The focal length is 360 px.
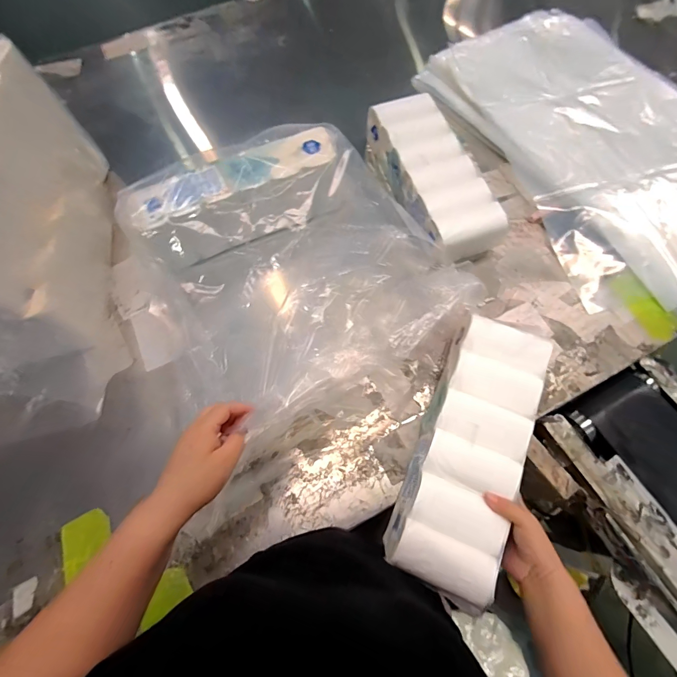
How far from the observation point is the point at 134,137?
90.9 centimetres

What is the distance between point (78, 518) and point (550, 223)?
969 millimetres

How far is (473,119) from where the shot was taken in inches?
31.91

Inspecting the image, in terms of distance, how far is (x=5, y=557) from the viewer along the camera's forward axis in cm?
52.5

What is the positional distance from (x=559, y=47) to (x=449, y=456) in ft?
3.304

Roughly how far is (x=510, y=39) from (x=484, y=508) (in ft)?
3.441

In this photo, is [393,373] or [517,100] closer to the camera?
[393,373]

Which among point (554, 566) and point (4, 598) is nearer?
point (554, 566)

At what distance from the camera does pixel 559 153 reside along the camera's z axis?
30.95 inches

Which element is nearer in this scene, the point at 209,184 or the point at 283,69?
the point at 209,184

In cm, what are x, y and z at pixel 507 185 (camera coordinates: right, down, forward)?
(35.9, -32.6, 77.2)

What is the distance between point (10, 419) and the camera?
23.96 inches

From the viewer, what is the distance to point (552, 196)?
74.3 cm

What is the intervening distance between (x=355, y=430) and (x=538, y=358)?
11.84 inches

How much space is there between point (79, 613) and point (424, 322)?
478 mm

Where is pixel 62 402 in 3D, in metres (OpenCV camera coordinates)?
(-0.465, 0.109, 0.611)

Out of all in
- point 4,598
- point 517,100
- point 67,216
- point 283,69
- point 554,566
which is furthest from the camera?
point 283,69

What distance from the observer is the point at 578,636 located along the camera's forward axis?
14.54 inches

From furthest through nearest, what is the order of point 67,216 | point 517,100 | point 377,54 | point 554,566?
point 377,54 > point 517,100 > point 67,216 > point 554,566

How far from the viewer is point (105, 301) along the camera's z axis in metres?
0.679

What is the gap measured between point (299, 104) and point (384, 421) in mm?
808

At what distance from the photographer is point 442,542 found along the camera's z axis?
0.461 metres

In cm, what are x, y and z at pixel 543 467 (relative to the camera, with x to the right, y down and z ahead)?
(32.2, 20.3, 56.8)
